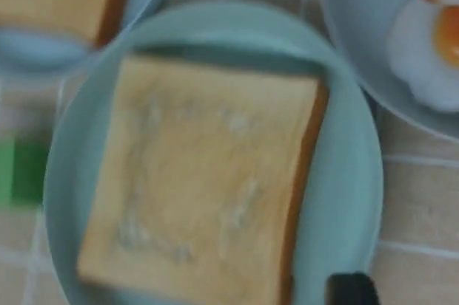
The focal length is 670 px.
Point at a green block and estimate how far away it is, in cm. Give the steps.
Location: (4, 183)
Opposite edges: (3, 207), (7, 140)
Span in the image = √((7 - 3)² + (207 - 140)²) = 67 px
Physical span ≈ 3.6 cm
Depth = focal length · physical span / span in the image = 670 · 3.6 / 67 = 36.0 cm
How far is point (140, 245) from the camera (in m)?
0.335
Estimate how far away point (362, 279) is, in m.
0.109
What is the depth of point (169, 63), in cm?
34.5
